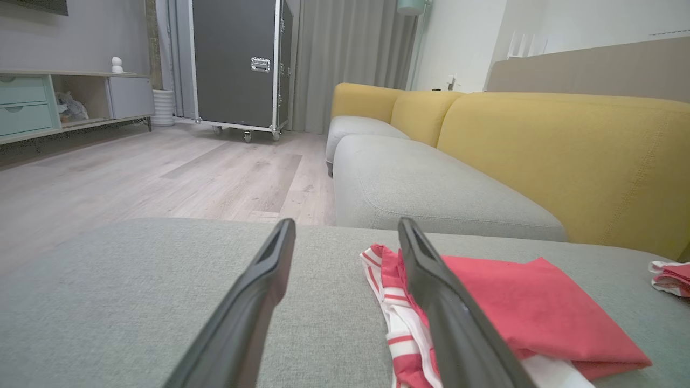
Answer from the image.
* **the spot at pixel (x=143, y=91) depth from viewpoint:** 2.2 m
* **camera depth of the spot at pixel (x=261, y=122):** 2.4 m
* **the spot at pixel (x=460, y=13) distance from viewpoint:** 2.1 m
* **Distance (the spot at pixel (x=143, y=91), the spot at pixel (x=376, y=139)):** 2.2 m
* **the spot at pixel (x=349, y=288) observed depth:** 0.3 m
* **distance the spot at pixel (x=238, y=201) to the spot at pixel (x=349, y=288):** 1.2 m
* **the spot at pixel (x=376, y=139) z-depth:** 1.3 m
